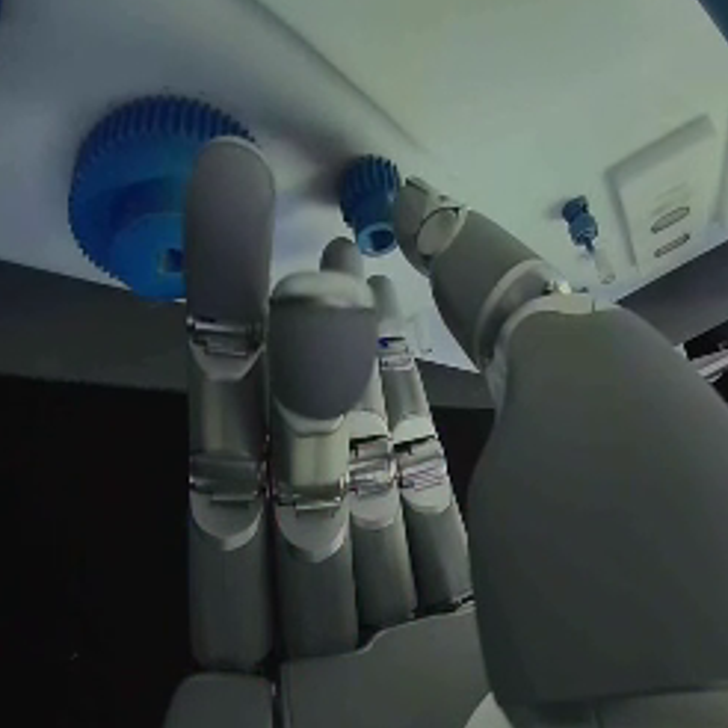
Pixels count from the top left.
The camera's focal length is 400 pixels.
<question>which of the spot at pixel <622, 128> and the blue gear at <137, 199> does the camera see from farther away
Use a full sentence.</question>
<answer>Of the spot at pixel <622, 128> and the blue gear at <137, 199>, the one with the larger depth is the spot at pixel <622, 128>.</answer>
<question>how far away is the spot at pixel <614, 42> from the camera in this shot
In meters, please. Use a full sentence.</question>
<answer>Relative to the camera, the spot at pixel <614, 42> sits at a depth of 0.087m.</answer>
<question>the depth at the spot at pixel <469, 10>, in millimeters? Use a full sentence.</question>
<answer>The spot at pixel <469, 10> has a depth from the camera of 80mm.</answer>
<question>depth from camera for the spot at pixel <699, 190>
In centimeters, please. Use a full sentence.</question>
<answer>Along the camera's viewing axis, the spot at pixel <699, 190> is 14.9cm out.</answer>
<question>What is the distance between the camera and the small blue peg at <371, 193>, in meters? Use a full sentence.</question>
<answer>Relative to the camera, the small blue peg at <371, 193> sits at a depth of 0.123m.</answer>
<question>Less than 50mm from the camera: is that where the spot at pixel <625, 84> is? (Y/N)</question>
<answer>N</answer>
